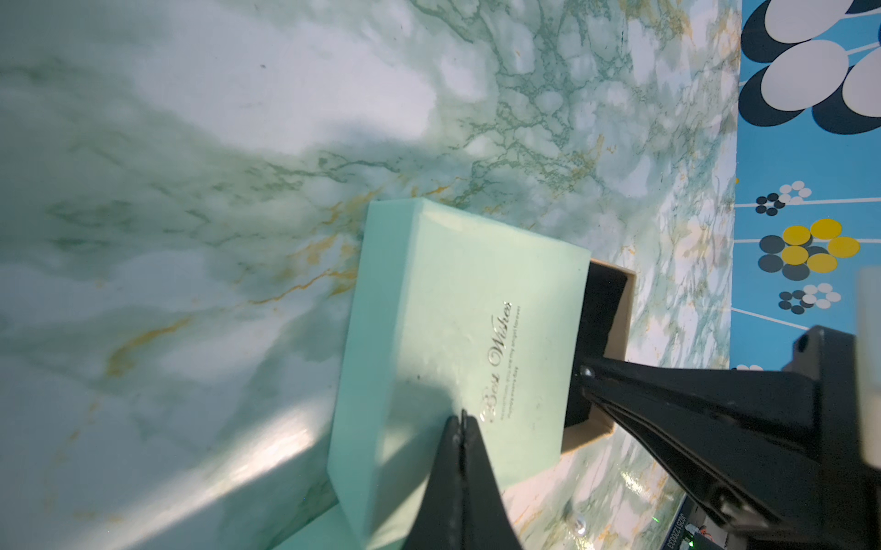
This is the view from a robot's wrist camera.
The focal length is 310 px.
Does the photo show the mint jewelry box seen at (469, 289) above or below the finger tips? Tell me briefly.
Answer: The mint jewelry box seen at (469, 289) appears above the finger tips in the photo.
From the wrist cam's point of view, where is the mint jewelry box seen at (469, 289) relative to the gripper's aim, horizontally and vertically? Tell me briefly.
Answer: The move is 0.01 metres to the right and 0.04 metres up.
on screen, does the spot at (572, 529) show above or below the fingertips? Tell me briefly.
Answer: The spot at (572, 529) appears below the fingertips in the 2D image.
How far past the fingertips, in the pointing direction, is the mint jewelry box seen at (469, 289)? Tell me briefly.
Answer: About 0.02 metres, forward only.
